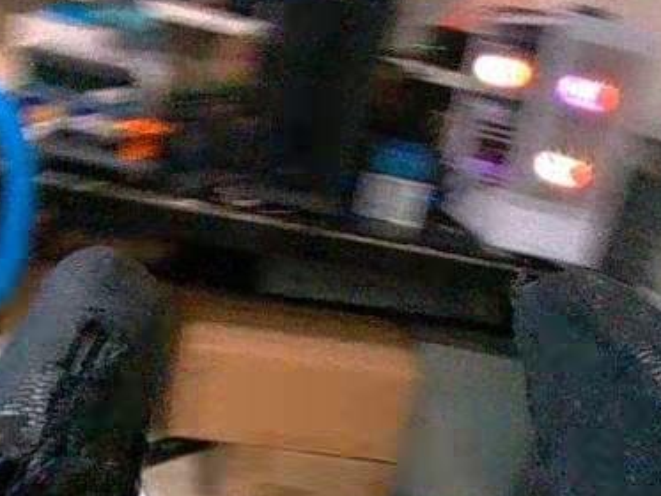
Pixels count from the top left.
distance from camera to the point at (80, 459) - 2.5 inches
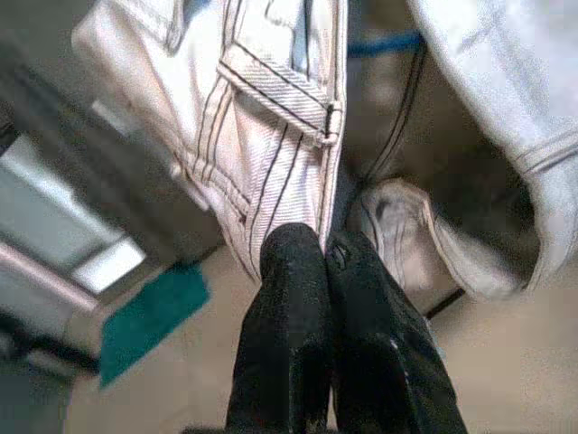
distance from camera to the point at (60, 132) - 39.1 inches
